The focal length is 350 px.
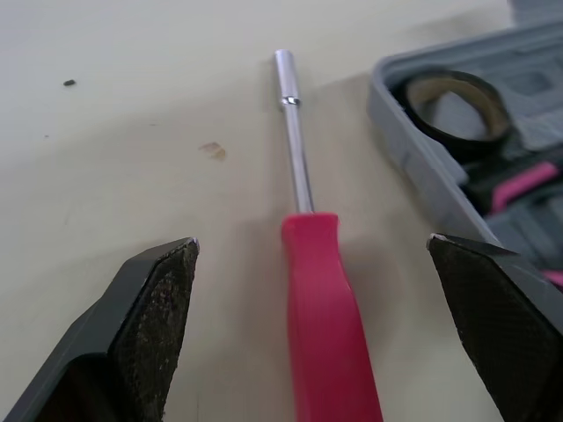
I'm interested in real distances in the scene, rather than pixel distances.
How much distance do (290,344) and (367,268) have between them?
0.038m

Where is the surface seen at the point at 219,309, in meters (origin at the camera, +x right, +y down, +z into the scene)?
(-0.019, 0.029, 0.104)

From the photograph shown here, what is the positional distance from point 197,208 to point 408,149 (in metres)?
0.076

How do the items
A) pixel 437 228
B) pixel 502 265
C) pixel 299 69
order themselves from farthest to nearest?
pixel 299 69 > pixel 437 228 > pixel 502 265

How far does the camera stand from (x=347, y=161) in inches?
5.30

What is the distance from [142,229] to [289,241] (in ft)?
0.170

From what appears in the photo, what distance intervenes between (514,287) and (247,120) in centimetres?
10.9

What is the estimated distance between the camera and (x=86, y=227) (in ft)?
0.383

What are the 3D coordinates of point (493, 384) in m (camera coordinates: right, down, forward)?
(0.045, 0.037, 0.073)

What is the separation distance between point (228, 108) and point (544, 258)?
0.125 meters

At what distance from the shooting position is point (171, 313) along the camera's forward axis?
0.254 feet

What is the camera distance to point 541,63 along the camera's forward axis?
149 mm

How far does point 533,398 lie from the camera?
6.1 centimetres

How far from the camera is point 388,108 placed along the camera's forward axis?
123 millimetres

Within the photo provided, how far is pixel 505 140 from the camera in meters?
0.123

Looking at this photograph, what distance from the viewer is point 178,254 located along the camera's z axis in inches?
3.33

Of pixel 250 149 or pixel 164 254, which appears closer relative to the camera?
pixel 164 254

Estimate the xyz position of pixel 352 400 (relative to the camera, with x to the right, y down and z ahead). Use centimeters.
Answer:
(1.7, 4.5, 8.1)

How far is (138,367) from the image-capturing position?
0.201 ft

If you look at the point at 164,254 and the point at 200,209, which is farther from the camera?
the point at 200,209

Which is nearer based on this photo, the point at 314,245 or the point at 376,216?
the point at 314,245

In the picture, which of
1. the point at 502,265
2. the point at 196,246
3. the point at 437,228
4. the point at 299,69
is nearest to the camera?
the point at 502,265

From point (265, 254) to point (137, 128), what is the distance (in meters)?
0.075
